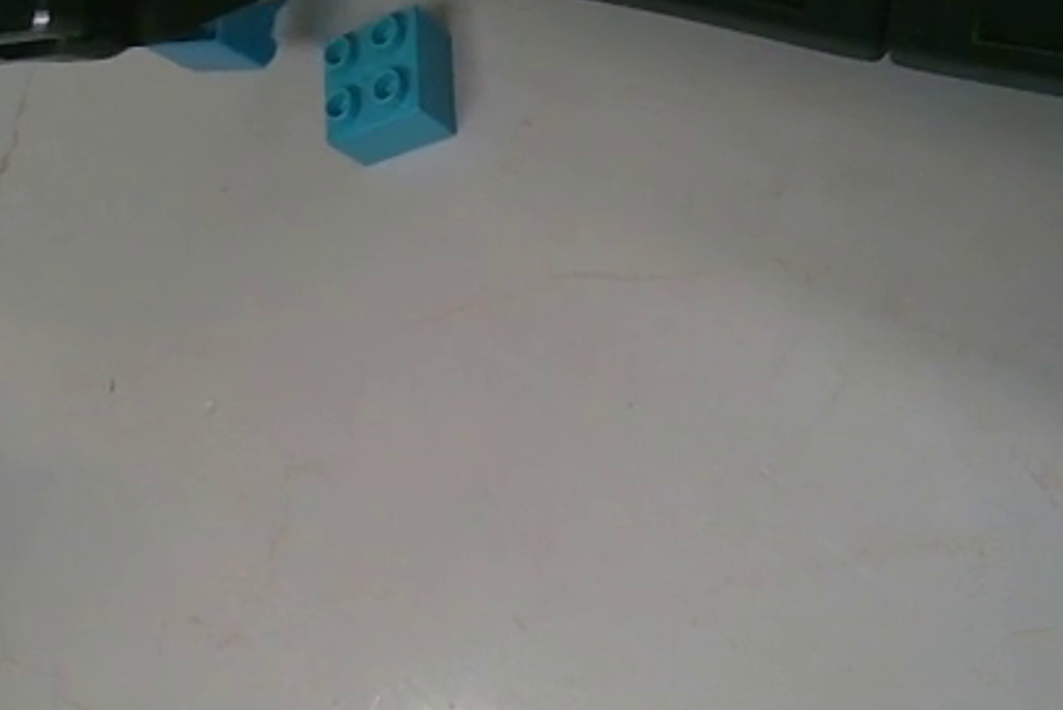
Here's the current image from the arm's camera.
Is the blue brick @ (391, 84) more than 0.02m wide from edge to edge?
yes
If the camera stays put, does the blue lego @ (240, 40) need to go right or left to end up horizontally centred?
right
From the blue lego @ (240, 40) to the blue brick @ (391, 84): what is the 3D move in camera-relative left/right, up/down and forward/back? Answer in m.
right 0.042, then down 0.016, then back 0.011
